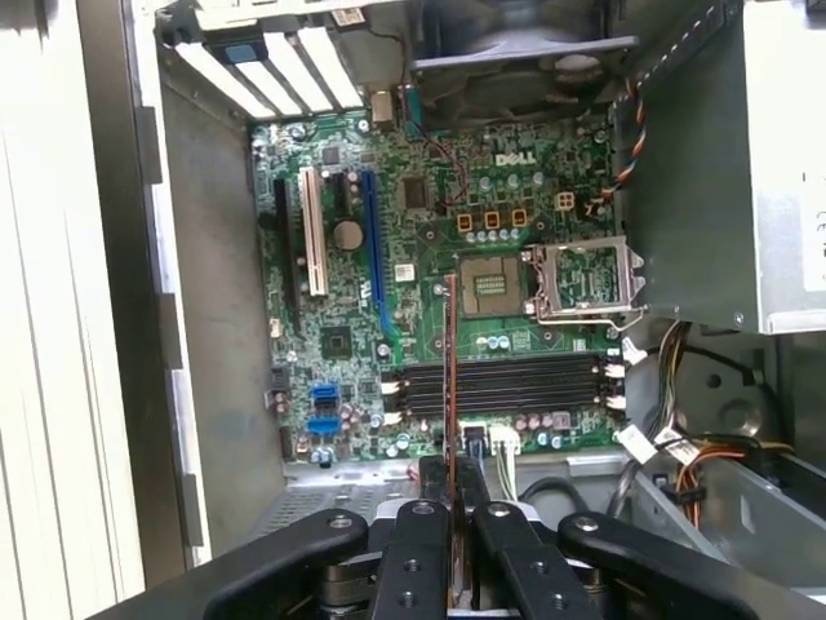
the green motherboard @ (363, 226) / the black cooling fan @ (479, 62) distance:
16.5 centimeters
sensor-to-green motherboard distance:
35.3 centimeters
